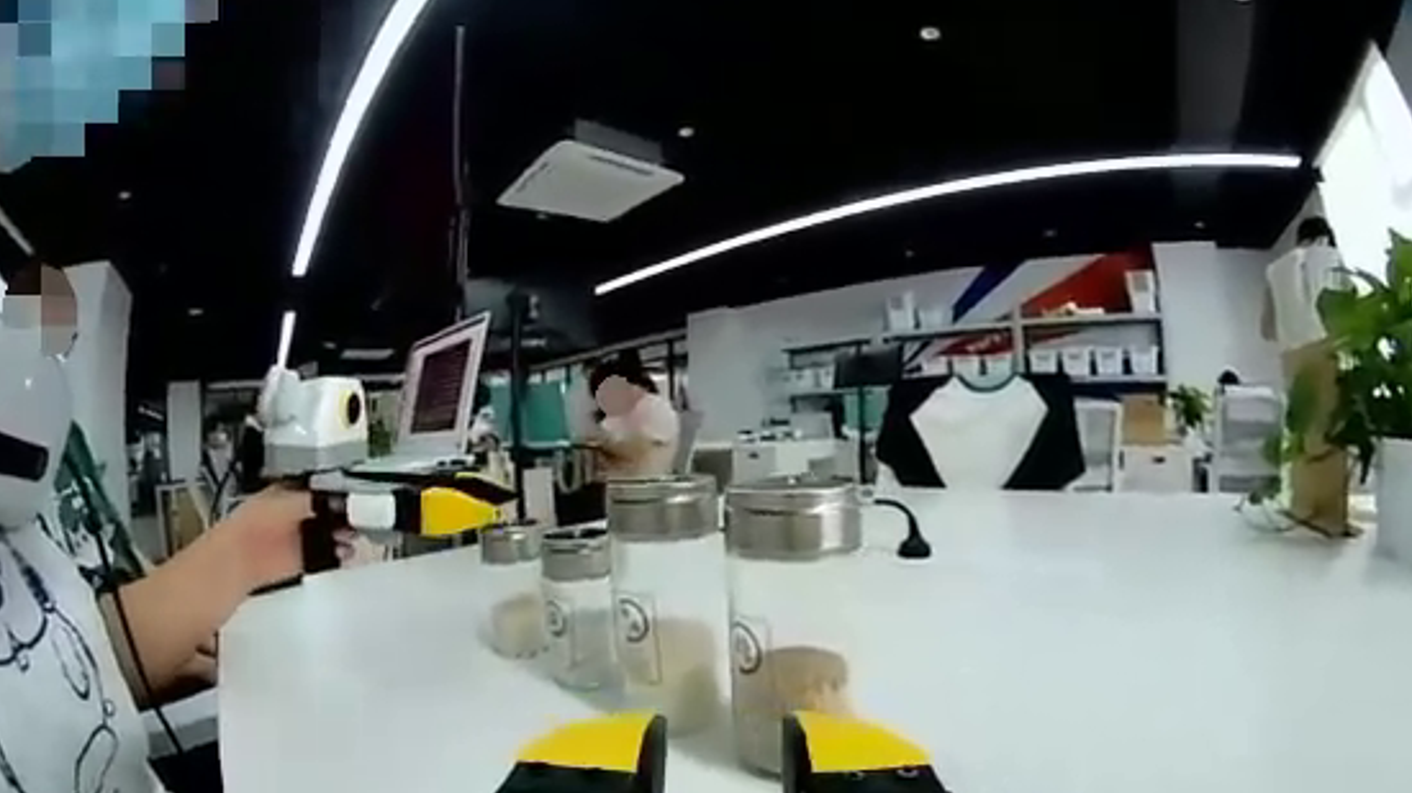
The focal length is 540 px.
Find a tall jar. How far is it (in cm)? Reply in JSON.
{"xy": [789, 524], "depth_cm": 19.4}
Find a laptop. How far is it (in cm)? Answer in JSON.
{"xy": [440, 370], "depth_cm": 90.9}
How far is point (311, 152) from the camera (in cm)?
209.0
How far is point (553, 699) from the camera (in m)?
0.281
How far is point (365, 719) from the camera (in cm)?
23.1
